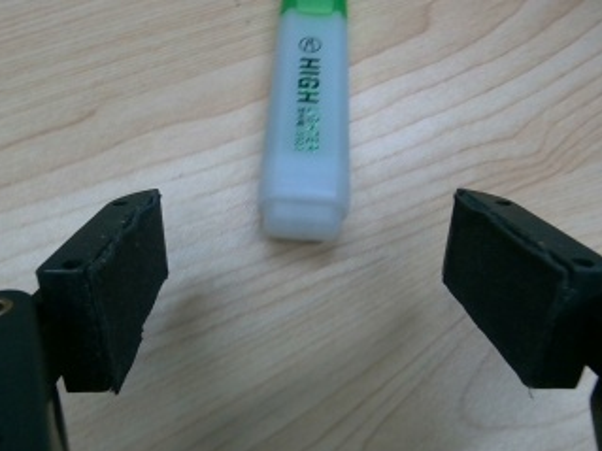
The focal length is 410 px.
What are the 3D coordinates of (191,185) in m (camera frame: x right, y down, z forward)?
(-0.034, -0.012, 0.126)

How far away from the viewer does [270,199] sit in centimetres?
11.2

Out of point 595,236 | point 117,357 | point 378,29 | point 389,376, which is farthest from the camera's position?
point 378,29

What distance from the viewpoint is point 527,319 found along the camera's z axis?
7.6 cm

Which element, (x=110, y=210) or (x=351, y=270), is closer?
(x=110, y=210)

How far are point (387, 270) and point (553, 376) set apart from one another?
51 mm

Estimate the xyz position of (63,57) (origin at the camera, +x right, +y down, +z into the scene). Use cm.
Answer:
(-8.6, -6.1, 14.3)

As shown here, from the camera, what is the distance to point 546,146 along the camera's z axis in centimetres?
14.2

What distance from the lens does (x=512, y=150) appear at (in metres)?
0.140

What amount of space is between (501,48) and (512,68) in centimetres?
1.1

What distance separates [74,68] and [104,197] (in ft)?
0.179

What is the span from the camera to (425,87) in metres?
0.148

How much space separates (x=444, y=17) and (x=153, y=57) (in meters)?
0.113

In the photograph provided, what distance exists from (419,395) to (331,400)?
2.3cm

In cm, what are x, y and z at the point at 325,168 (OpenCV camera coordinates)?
(0.7, -1.6, 11.5)

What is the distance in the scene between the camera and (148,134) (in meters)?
0.132

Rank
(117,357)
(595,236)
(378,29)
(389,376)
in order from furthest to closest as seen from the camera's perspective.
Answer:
(378,29) > (595,236) > (389,376) > (117,357)

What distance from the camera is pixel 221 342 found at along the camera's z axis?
108 millimetres

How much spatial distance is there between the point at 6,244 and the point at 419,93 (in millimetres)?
142

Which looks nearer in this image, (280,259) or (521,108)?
(280,259)

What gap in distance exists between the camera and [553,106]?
14.9 cm

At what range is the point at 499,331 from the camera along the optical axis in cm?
8.4
